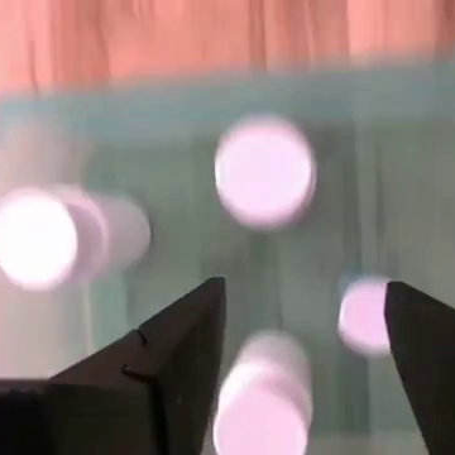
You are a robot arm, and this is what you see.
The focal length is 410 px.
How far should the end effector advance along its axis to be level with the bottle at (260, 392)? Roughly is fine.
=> 2 centimeters
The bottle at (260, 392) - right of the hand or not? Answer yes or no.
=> no
